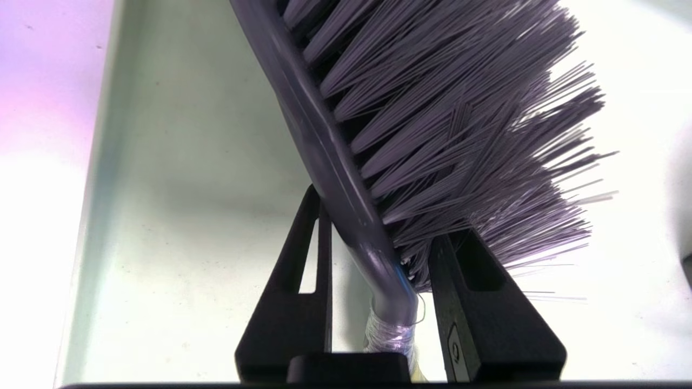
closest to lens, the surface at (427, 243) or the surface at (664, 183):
the surface at (427, 243)
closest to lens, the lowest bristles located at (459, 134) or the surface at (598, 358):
the lowest bristles located at (459, 134)
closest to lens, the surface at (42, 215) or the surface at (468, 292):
the surface at (468, 292)
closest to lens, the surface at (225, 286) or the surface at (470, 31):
the surface at (470, 31)
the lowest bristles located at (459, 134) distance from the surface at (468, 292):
6 cm
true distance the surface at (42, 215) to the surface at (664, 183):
26 cm
